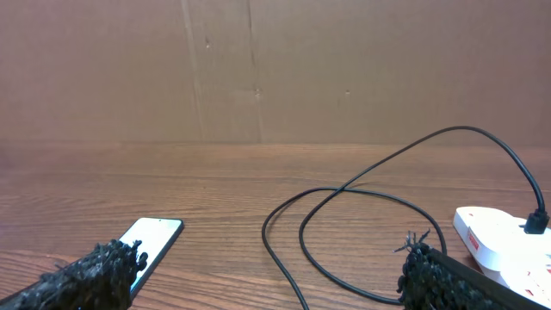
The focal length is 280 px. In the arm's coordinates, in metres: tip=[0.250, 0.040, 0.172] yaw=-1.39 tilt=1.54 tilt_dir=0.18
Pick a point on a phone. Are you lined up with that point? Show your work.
Phone: at (157, 232)
Spot straight below the gripper: below the image
Gap right in the image ~ -0.175 m
Gap up in the image ~ 0.227 m
Image right, in the arm's axes = (cos(yaw), sin(yaw)) = (cos(-1.39), sin(-1.39)) = (0.180, -0.984)
Image up, in the arm's axes = (-sin(yaw), cos(yaw)) = (0.984, 0.180)
Move = gap right * image right + gap up * image up = -0.175 * (0.180, -0.984) + 0.227 * (0.984, 0.180) = (0.192, 0.213) m
New position = tip + move = (0.250, 0.040) + (0.192, 0.213) = (0.442, 0.253) m
Distance to move = sqrt(0.192**2 + 0.213**2) = 0.287 m
Lined up (within 0.02 m)? 0.287 >= 0.02, so no
